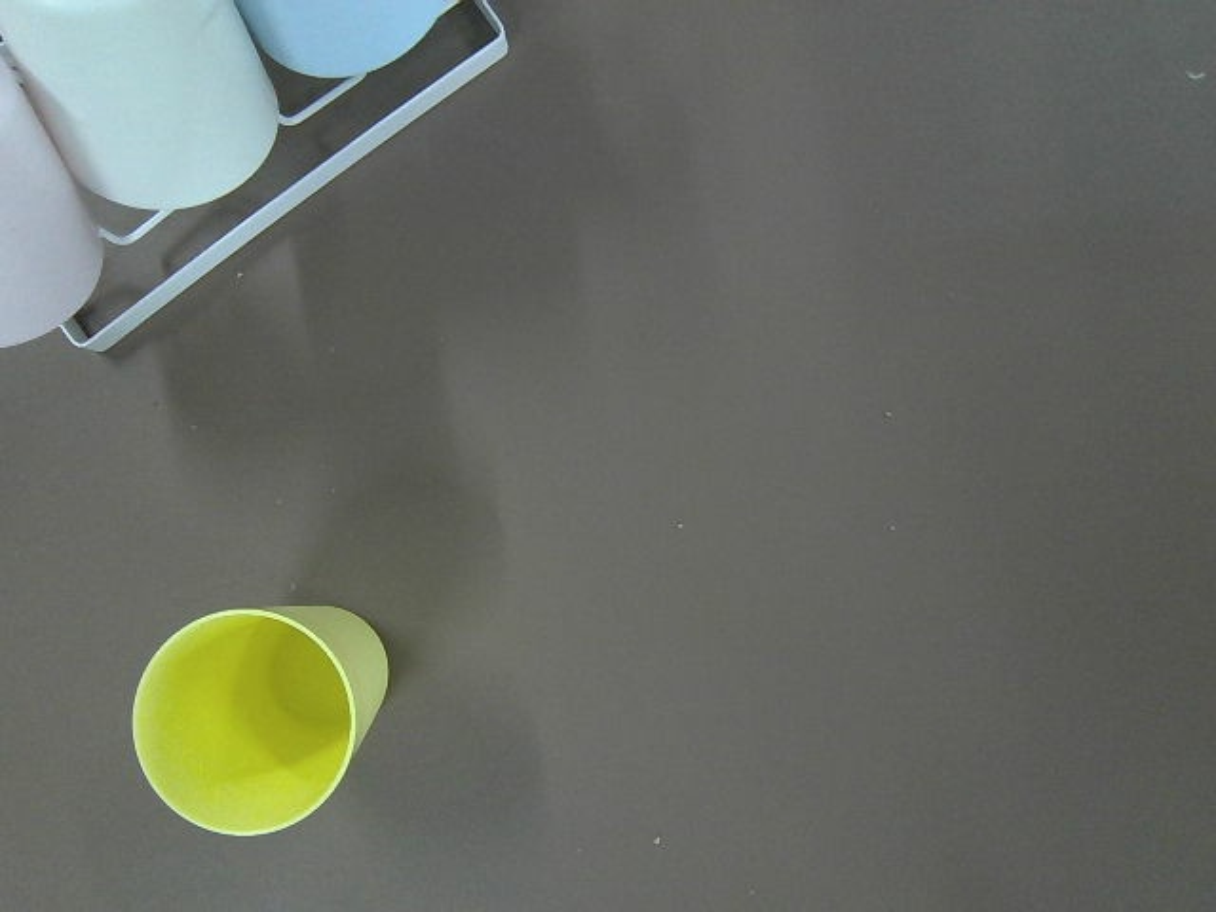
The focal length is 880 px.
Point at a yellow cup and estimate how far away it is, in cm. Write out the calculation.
Location: (257, 719)
Opposite edges: (261, 610), (261, 835)
Size in pixels = 835 − 610 = 225 px
Actual size ≈ 8.6 cm
Distance from the camera = focal length × actual size / size in pixels = 880 × 8.6 / 225 = 33.6 cm
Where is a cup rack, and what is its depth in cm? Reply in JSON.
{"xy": [308, 202], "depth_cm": 38.3}
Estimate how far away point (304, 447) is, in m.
0.379
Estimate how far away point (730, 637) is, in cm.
37.4
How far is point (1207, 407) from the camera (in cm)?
37.5
